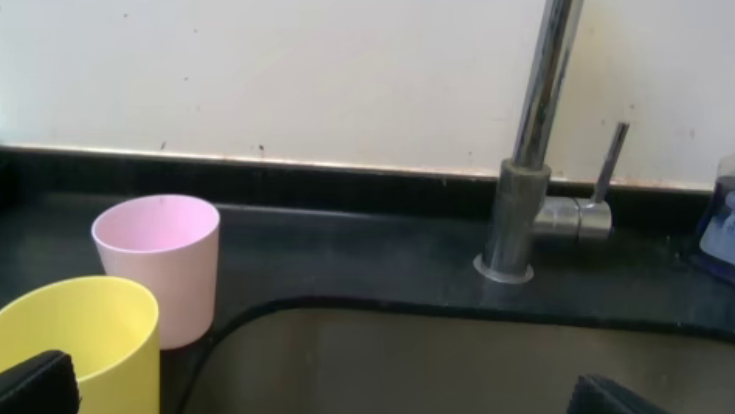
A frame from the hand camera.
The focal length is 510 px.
Measured from the camera, point (x=248, y=321) is 35.9 cm away.
In this photo, of point (x=734, y=140) and point (x=501, y=244), the one closer to the camera is point (x=501, y=244).
Depth-wise, of point (x=256, y=270) and point (x=222, y=137), the nearer is point (x=256, y=270).
From the lens, point (x=495, y=272) is about 43.8 cm away.
In camera coordinates, point (x=259, y=219) has a depth of 48.8 cm.
